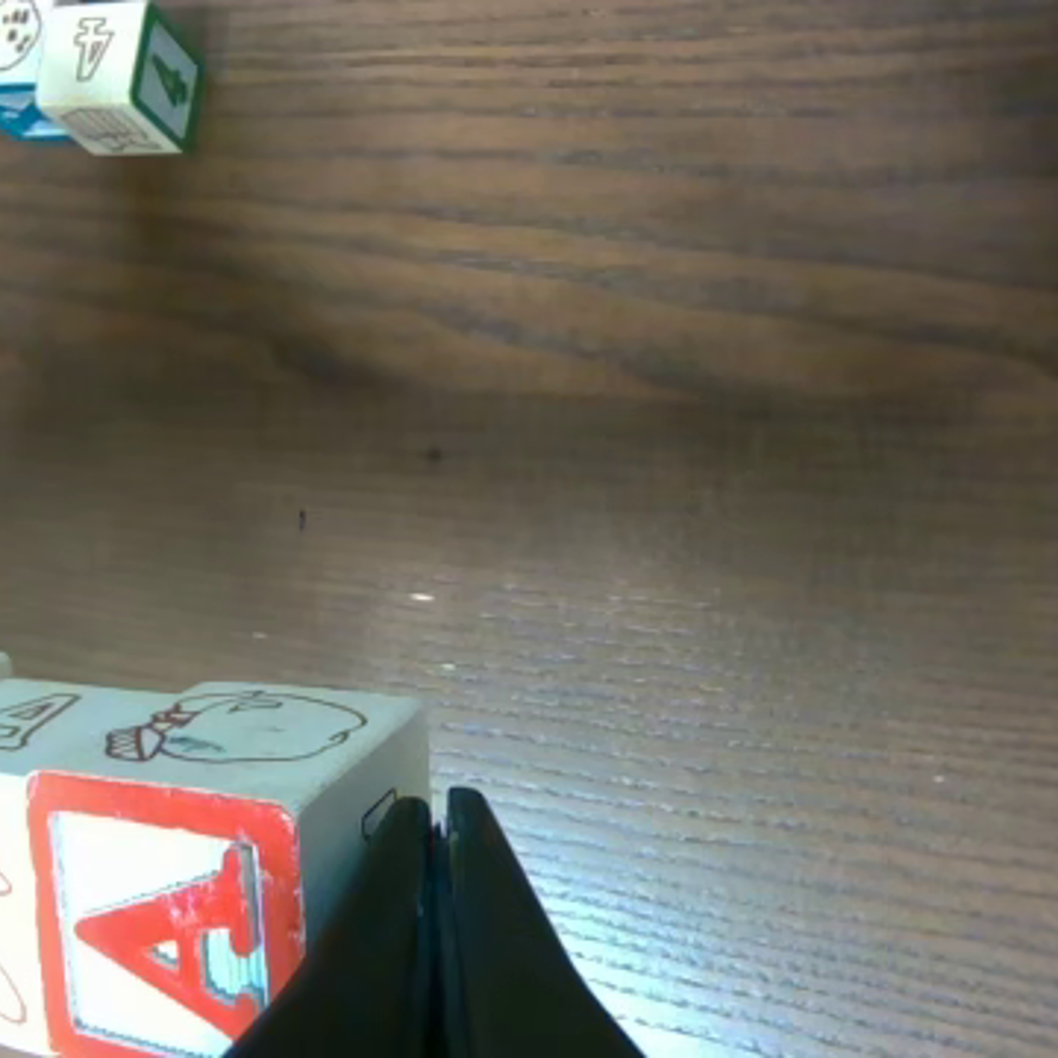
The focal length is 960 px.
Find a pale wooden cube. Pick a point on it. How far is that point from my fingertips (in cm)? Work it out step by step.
Where the fingertips would meet: at (406, 875), depth ≈ 9.5 cm
Pale wooden cube: at (119, 72), depth ≈ 24.3 cm
Ahead = object depth − fingertip depth = 24.3 − 9.5 = 14.8 cm
Right of the fingertips ≈ -7.4 cm
Down from the fingertips ≈ -15.1 cm
Straight-line distance = √(ahead² + right² + down²) = √(14.8² + (-7.4)² + (-15.1)²) = 22.4 cm
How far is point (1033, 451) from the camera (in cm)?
19.6
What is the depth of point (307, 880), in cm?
8.0
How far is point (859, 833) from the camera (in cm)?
19.6
